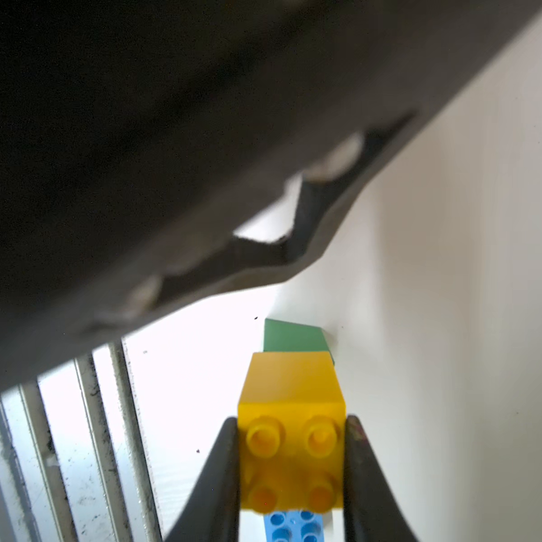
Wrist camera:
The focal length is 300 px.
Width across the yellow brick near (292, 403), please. Looks like 0.030 meters.
